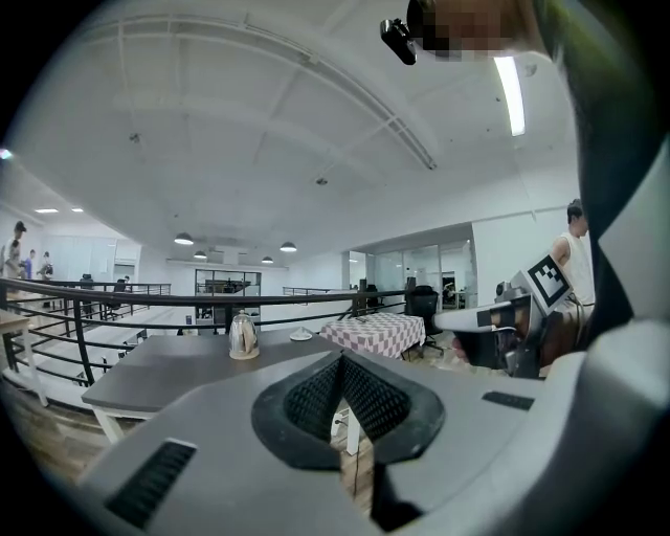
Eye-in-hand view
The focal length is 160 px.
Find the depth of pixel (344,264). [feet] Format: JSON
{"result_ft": 16.8}
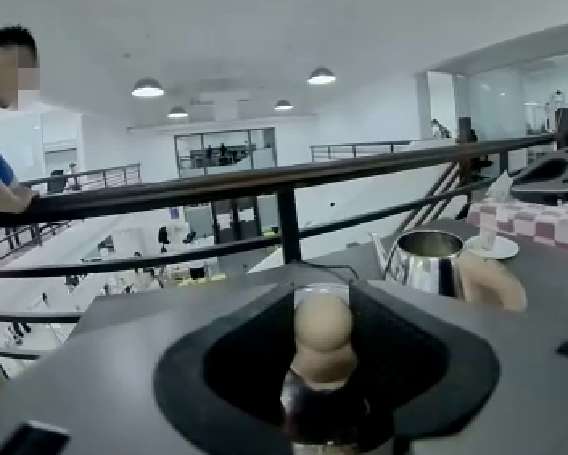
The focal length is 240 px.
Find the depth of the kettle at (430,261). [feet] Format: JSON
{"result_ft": 0.9}
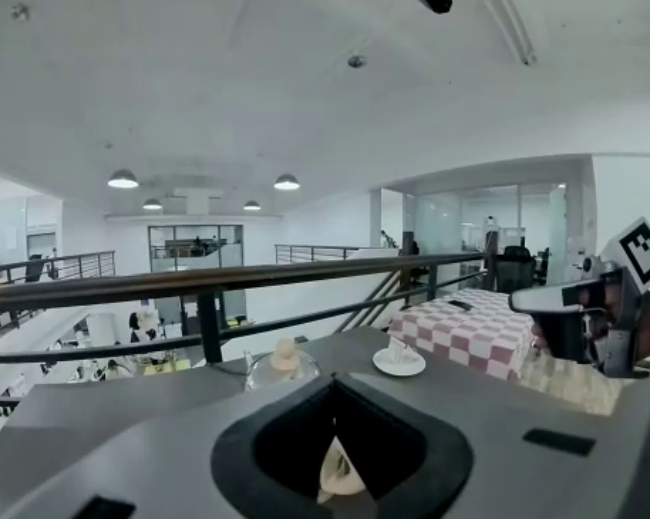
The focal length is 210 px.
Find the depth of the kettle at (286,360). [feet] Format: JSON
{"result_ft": 0.8}
